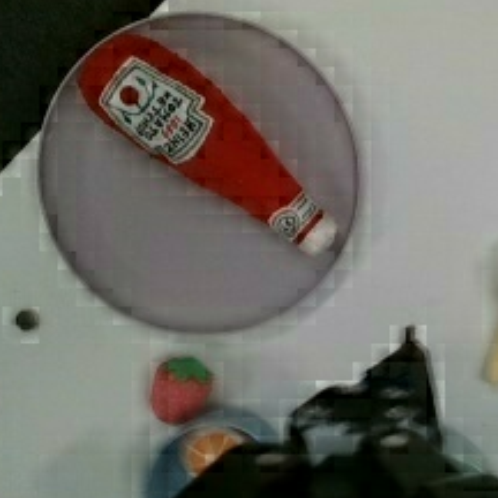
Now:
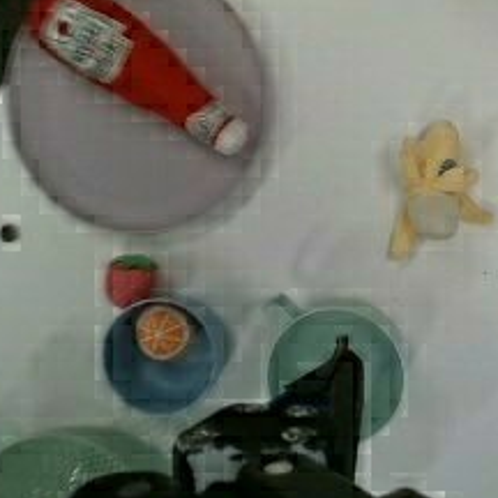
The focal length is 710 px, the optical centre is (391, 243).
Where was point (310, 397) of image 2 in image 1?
on the gripper
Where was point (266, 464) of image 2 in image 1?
on the gripper
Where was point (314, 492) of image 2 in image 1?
on the gripper
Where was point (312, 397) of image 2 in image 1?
on the gripper
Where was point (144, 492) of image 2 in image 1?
on the gripper
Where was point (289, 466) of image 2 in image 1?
on the gripper
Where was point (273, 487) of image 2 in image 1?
on the gripper
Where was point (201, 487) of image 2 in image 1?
on the gripper
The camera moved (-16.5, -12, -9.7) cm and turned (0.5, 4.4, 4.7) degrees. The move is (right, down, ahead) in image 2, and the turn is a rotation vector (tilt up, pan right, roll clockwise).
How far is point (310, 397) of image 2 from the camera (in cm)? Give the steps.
Same point in image 1: it moves with the camera, so can't triangulate
Depth by eye ≈ 13.1 cm
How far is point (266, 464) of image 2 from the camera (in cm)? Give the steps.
Same point in image 1: it moves with the camera, so can't triangulate
Depth by eye ≈ 10.3 cm
